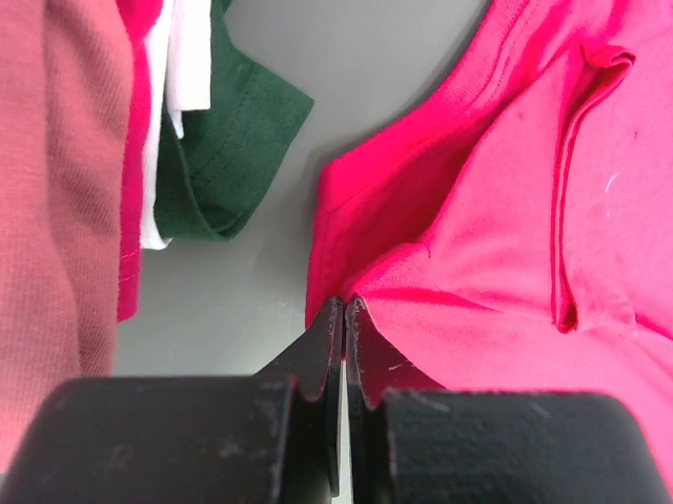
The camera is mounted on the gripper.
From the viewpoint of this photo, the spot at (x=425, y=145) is 7.0 inches away.
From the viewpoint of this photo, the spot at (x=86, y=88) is 2.9 inches away.
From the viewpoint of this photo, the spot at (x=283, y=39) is 6.0 inches away.
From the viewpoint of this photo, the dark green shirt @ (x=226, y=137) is 5.6 inches away.
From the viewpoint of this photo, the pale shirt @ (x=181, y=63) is 4.7 inches away.
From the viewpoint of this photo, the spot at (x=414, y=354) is 7.7 inches away.
